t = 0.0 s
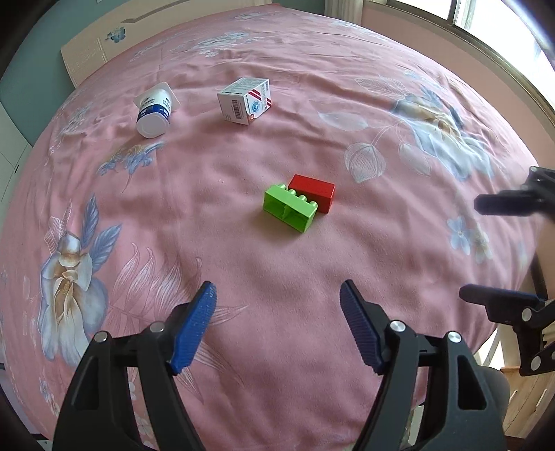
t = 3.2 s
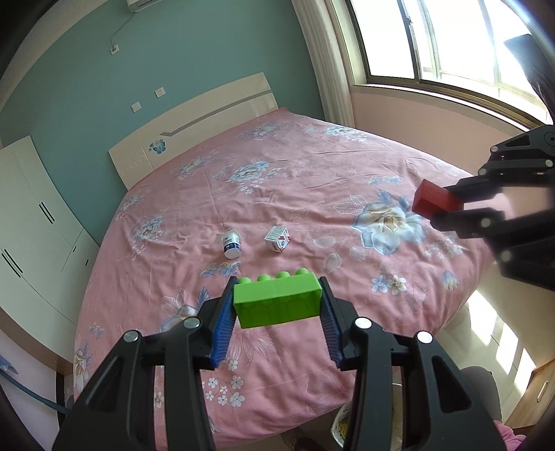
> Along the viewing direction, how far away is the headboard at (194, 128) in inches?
About 71 inches.
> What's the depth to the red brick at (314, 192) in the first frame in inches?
It's about 7 inches away.
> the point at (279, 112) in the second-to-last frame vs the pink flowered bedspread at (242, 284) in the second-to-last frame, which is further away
That's the point at (279, 112) in the second-to-last frame.
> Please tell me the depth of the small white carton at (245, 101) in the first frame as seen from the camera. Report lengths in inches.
Its depth is about 8 inches.
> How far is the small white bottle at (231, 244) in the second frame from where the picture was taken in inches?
Estimated at 23 inches.
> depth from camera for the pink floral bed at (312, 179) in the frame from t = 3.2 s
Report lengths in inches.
Looks like 32 inches.
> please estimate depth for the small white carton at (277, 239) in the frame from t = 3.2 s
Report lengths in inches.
22 inches, roughly.
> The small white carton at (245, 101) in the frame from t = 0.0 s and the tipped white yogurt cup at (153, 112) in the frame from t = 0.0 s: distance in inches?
Straight line: 5 inches.
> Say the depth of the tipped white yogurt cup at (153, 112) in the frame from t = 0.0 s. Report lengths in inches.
Maybe 8 inches.
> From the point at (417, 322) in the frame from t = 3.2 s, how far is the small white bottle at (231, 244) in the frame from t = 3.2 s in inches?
That's roughly 20 inches.
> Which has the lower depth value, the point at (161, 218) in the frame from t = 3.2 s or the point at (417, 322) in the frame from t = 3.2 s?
Should be the point at (417, 322) in the frame from t = 3.2 s.
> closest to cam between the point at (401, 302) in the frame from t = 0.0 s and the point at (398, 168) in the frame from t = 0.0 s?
The point at (401, 302) in the frame from t = 0.0 s is nearer the lens.
